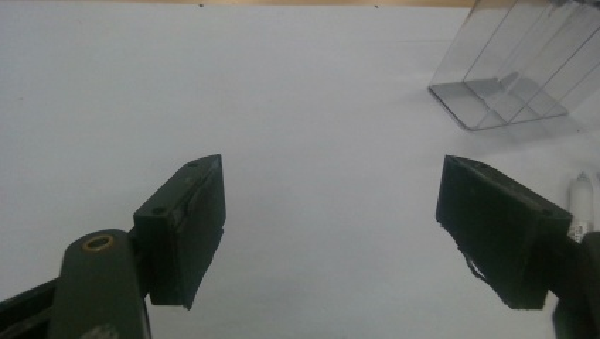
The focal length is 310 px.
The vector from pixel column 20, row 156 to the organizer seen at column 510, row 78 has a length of 11.5 inches.
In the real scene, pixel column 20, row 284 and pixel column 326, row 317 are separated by 5.0 inches, point to point.
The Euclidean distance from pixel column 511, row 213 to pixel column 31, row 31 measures 12.3 inches.
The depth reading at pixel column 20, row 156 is 6.2 inches.
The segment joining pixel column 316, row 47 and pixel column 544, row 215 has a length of 9.9 inches.
